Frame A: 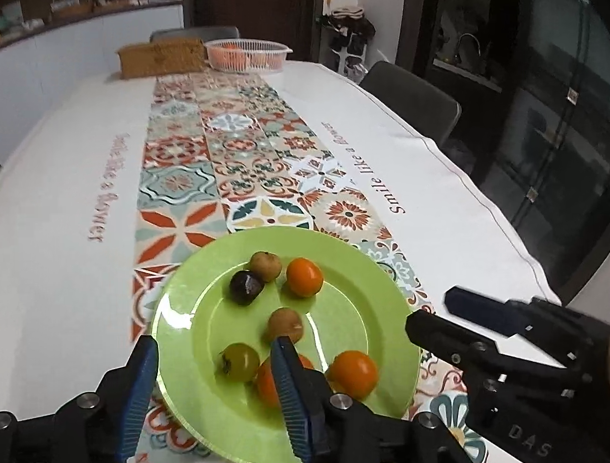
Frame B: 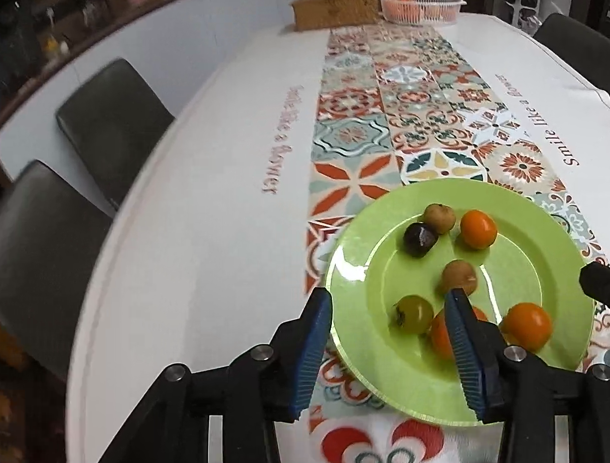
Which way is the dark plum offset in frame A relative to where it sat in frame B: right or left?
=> Left
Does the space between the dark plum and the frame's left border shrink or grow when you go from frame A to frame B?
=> Grow
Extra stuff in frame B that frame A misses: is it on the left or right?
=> Left
